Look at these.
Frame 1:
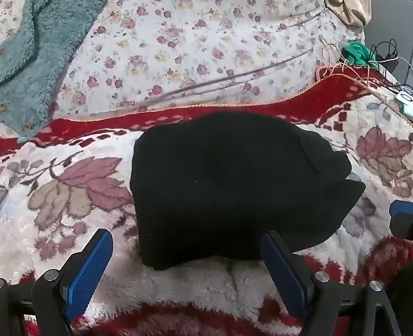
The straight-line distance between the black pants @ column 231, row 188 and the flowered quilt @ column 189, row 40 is 17.5 inches.
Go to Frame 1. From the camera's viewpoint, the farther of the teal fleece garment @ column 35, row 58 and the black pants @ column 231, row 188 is the teal fleece garment.
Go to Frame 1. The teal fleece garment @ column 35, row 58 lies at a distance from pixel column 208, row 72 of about 17.8 inches.
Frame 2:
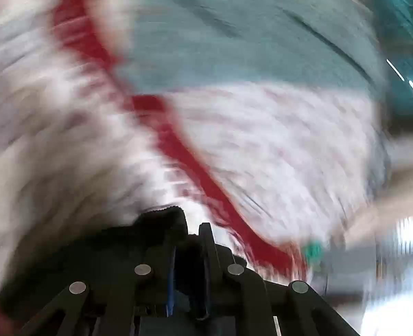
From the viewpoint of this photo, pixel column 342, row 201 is 30.2 inches away.
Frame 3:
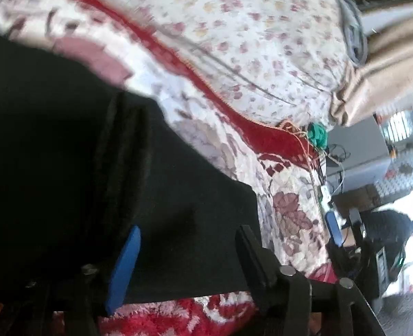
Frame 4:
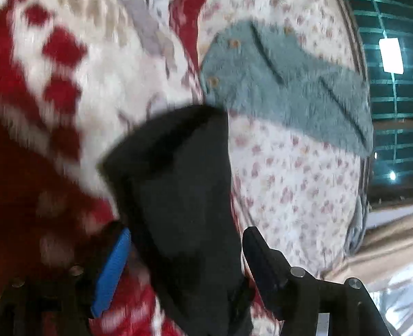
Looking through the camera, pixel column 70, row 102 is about 3.8 inches away.
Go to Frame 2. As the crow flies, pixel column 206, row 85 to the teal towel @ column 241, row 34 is 5.5 inches.
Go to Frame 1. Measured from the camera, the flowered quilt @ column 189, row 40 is 18.1 inches away.
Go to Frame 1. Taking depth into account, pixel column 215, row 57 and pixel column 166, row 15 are 6.8 inches apart.
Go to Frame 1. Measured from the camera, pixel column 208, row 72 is 18.6 inches away.
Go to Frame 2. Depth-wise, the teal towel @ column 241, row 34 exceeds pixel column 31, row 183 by 8.3 inches.
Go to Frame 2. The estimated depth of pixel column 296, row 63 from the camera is 16.9 inches.
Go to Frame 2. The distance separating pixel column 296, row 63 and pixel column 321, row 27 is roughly 4.7 inches.
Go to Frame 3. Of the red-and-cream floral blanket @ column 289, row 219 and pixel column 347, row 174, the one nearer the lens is the red-and-cream floral blanket @ column 289, row 219.
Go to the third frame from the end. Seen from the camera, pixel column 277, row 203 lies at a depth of 27.2 inches.
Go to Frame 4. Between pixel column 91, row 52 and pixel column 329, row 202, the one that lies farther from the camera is pixel column 329, row 202.
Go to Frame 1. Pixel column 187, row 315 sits 5.4 inches from the camera.
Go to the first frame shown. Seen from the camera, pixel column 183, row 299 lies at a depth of 5.8 inches.
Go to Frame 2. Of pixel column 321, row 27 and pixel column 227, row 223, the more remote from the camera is pixel column 227, row 223.
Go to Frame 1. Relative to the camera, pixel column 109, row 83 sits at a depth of 16.9 inches.
